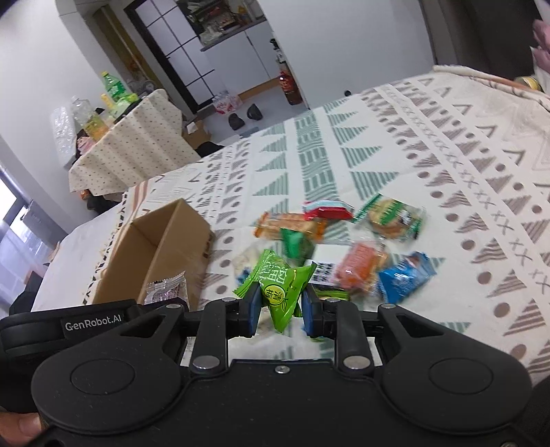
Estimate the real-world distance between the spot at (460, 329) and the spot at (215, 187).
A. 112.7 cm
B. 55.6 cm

B

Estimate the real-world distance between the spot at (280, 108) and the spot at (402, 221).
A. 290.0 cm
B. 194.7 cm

B

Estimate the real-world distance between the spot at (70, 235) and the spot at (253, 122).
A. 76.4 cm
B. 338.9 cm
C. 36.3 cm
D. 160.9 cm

D

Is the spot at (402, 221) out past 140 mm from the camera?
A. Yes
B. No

A

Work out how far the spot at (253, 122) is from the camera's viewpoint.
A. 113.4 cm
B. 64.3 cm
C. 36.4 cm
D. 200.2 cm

D

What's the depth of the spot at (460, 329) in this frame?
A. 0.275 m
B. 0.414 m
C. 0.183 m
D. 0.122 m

C

